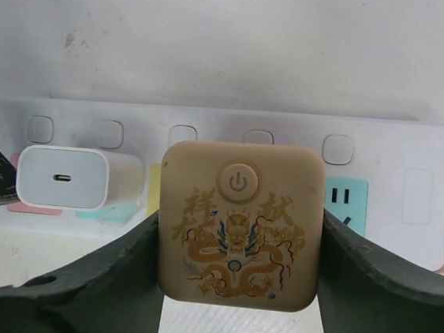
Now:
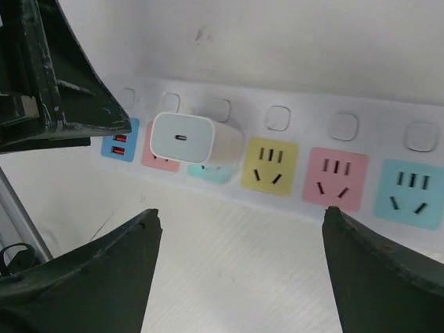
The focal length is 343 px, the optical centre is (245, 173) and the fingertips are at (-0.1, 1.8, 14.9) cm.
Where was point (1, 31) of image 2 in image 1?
out of view
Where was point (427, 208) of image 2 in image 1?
[351, 222]
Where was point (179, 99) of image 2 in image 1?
[52, 122]
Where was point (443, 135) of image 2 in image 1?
[357, 146]
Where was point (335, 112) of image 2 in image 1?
[248, 129]
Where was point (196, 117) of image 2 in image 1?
[81, 150]
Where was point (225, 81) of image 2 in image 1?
[112, 98]
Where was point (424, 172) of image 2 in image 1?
[344, 186]
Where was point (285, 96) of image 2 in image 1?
[189, 114]
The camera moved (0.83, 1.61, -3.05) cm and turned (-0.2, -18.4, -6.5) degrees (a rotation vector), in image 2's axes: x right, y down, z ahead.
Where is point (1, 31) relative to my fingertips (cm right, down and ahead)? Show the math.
Same point in image 1: out of view, so can't triangulate
Depth ≈ 15.3 cm
Right of the camera ≈ -11.1 cm
Down from the camera ≈ -6.4 cm
Offset = (right, down, depth) - fingertips = (-11.1, -6.4, 15.3) - (-0.1, 1.8, 14.9) = (-11.0, -8.2, 0.4) cm
Between the fingers? no
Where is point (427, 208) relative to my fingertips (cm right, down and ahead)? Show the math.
Same point in image 1: (351, 222)
Lens distortion: small
Without the rotation = (351, 222) rotated by (0.2, 18.4, 6.5) degrees = (482, 250)
Disparity in x = 482 - 427 = 55 px
Pixels from centre = 482 - 245 = 237 px
Depth = (focal length * move right - pixels from centre * move ahead) / disparity = (343 * 0.83 - 237 * (-3.05)) / 55 = (284.69 - (-722.85)) / 55 = 1007.54 / 55 = 18.3 cm
Right of the camera = (x - centre x) * depth / focal length = (427 - 245) * 18.3 / 343 = 9.7 cm
Down from the camera = (y - centre y) * depth / focal length = (208 - 173) * 18.3 / 343 = 1.9 cm
Offset = (right, down, depth) - fingertips = (9.7, 1.9, 18.3) - (-0.1, 1.8, 14.9) = (9.8, 0.1, 3.4) cm
Between the fingers? no
